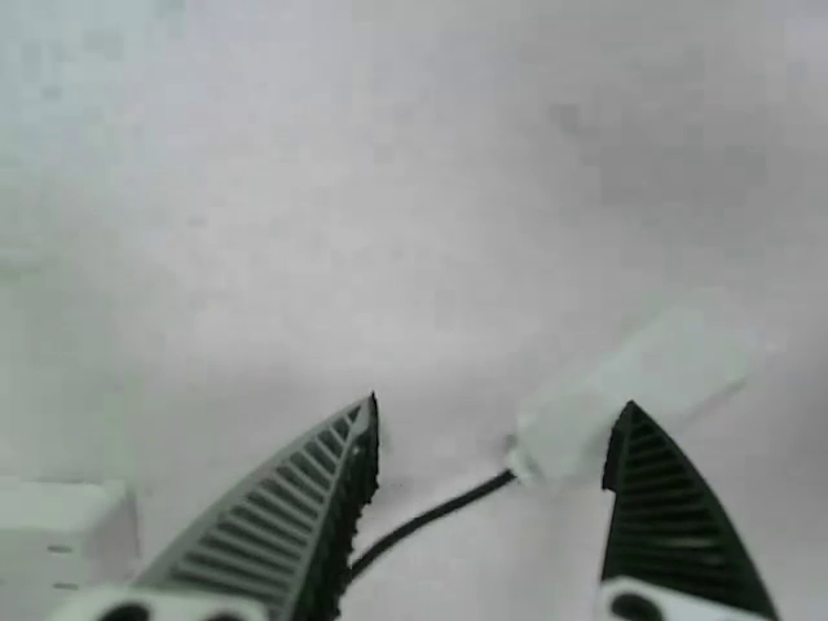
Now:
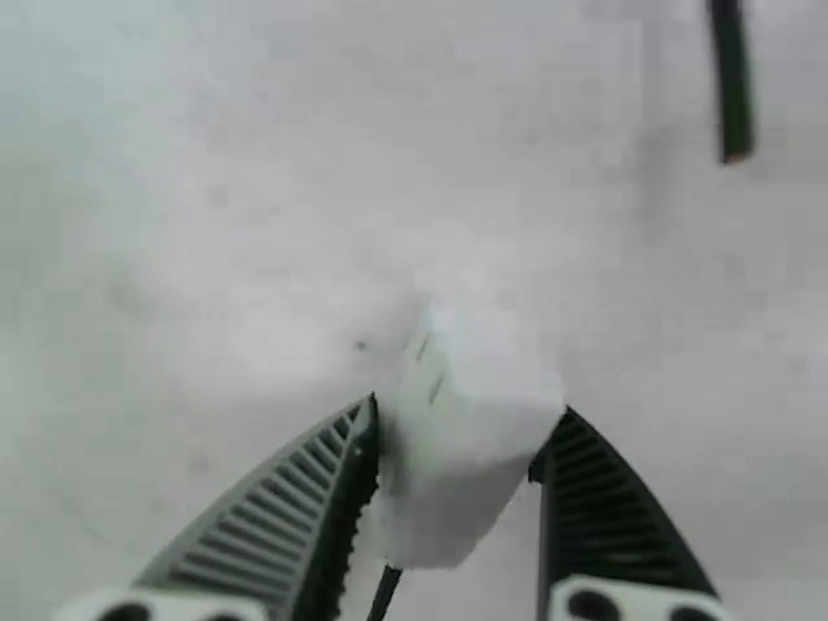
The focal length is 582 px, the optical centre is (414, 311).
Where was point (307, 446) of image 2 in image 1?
on the gripper
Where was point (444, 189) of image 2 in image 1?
out of view
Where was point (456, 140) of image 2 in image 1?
out of view
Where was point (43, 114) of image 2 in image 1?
out of view
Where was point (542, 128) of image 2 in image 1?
out of view
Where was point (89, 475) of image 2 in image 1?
[75, 30]
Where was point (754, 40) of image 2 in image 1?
out of view
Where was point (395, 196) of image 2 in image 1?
out of view
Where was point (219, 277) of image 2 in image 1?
out of view
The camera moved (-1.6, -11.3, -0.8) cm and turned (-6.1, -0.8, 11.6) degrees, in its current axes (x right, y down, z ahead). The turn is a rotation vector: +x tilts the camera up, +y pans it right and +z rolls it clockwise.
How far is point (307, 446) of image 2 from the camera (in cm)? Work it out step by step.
Same point in image 1: it moves with the camera, so can't triangulate
Depth by eye ≈ 10.8 cm
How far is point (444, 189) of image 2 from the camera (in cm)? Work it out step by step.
Same point in image 1: out of view, so can't triangulate
Depth by eye ≈ 12.3 cm
